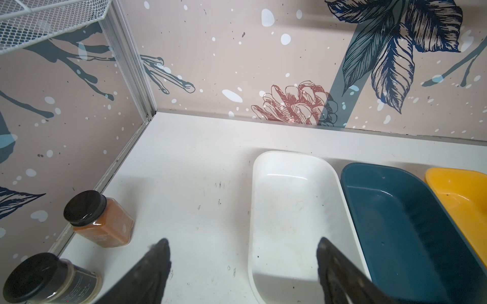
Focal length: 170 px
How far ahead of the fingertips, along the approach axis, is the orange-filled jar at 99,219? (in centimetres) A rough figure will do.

Estimated 10 centimetres.

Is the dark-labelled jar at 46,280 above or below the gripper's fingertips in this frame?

The dark-labelled jar at 46,280 appears below the gripper's fingertips in the frame.

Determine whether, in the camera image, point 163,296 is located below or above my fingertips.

In the camera image, point 163,296 is below the fingertips.

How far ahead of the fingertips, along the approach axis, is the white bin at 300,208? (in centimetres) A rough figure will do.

Estimated 19 centimetres.

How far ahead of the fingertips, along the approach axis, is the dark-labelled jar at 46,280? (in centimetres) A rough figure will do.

Estimated 4 centimetres.

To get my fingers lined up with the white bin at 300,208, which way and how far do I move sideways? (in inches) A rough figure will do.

I'd say 5 inches to the right.

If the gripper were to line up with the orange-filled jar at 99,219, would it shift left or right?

That's left.

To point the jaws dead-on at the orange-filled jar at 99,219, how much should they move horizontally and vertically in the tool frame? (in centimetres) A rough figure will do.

You'd move 19 centimetres to the left and 10 centimetres down.

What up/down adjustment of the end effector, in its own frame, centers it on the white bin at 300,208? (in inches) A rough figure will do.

The up/down offset of the white bin at 300,208 from the tool axis, in the gripper frame, is 7 inches down.

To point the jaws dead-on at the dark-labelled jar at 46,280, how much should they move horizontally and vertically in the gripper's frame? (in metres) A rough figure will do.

To line the gripper up with the dark-labelled jar at 46,280 in its own frame, it should move 0.20 metres to the left and 0.11 metres down.

